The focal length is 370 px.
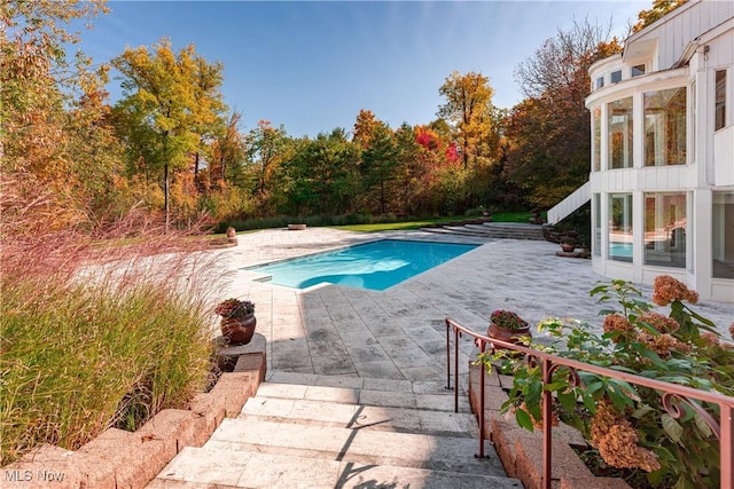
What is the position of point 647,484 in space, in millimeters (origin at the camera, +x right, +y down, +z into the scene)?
(1208, 1038, 1587)

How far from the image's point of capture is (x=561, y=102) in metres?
15.6

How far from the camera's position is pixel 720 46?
6406 mm

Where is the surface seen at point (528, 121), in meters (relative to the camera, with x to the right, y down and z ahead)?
(7.33, -5.58, 16.75)

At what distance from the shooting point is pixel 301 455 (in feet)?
7.71

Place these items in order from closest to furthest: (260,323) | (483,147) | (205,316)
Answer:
(205,316)
(260,323)
(483,147)

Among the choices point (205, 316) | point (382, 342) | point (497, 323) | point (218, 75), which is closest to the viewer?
point (205, 316)

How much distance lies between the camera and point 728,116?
622 cm

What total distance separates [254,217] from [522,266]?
18.3 m

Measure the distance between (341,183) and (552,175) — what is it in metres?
13.4

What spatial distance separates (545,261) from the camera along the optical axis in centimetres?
1090

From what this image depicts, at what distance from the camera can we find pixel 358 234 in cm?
1912

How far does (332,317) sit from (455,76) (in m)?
27.7

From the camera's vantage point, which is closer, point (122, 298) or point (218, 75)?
point (122, 298)

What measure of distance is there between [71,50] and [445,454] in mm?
13562

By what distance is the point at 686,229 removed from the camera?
7.50 metres

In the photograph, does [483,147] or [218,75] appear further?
[483,147]

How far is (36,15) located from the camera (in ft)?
30.5

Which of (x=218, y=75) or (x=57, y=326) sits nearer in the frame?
(x=57, y=326)

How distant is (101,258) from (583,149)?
54.2ft

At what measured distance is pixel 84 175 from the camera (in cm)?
1368

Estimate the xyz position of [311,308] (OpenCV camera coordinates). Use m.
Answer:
(-1.02, 1.18, 6.77)

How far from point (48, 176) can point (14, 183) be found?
10.4 metres
